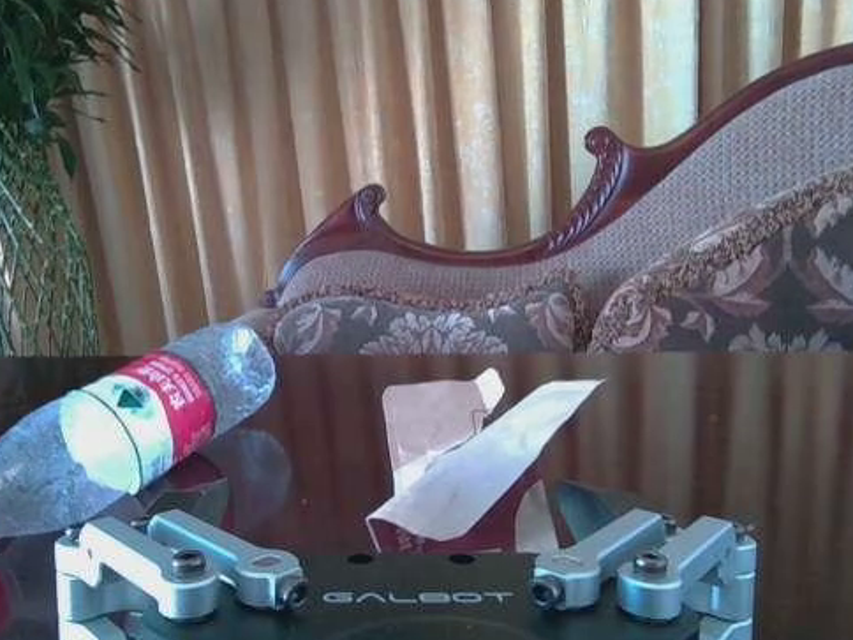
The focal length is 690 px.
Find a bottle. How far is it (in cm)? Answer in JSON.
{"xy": [97, 443], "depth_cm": 34.4}
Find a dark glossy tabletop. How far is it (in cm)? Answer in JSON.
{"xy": [792, 436], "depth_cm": 34.5}
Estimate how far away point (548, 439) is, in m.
0.371
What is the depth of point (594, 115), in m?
2.004
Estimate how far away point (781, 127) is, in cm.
139.1
